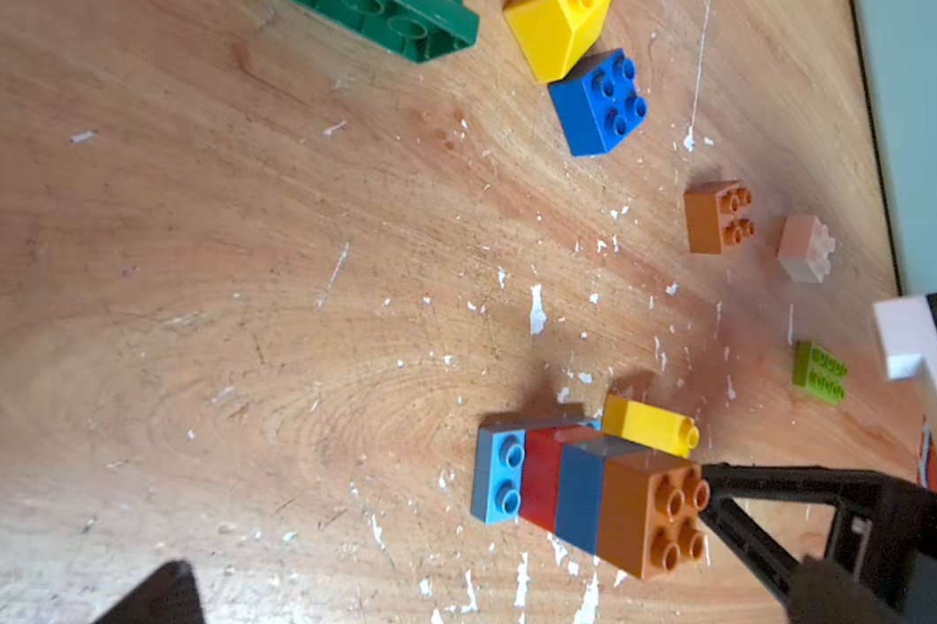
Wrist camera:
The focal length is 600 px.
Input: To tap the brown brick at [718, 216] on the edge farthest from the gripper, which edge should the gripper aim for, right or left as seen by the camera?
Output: right
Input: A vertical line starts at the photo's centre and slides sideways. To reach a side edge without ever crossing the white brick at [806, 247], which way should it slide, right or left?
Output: left
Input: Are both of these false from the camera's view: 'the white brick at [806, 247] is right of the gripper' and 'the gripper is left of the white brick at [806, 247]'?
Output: no
